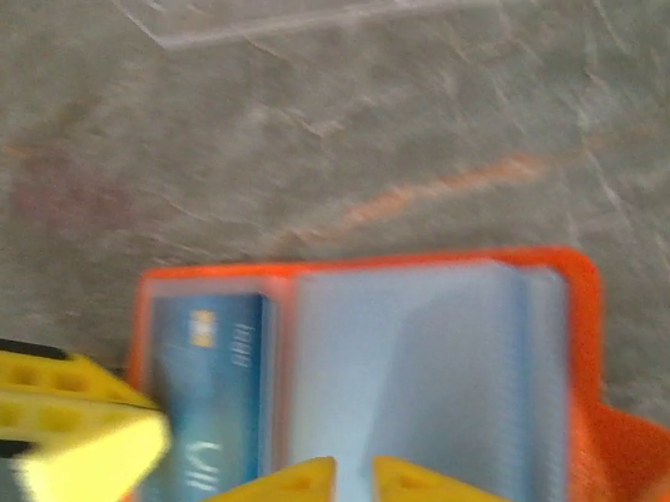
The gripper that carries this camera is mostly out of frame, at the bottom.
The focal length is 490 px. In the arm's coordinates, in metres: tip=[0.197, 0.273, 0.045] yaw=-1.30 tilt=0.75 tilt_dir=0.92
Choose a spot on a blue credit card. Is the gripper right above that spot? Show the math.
Blue credit card: at (206, 351)
Spot straight below the gripper: (398, 462)
Offset right in the picture: about -0.063 m
Offset up in the picture: about 0.026 m
Picture right, in the arm's axes = (cos(yaw), sin(yaw)) = (cos(-1.30), sin(-1.30)) = (0.267, -0.964)
Picture up, in the arm's axes = (-sin(yaw), cos(yaw)) = (0.964, 0.267)
Move = offset right * picture right + offset up * picture up = -0.063 * (0.267, -0.964) + 0.026 * (0.964, 0.267) = (0.008, 0.068) m
Target = tip + move = (0.197, 0.273) + (0.008, 0.068) = (0.205, 0.341) m
Length of the move = sqrt(0.008^2 + 0.068^2) = 0.068 m
Lined up (within 0.02 m)? 0.068 >= 0.02, so no
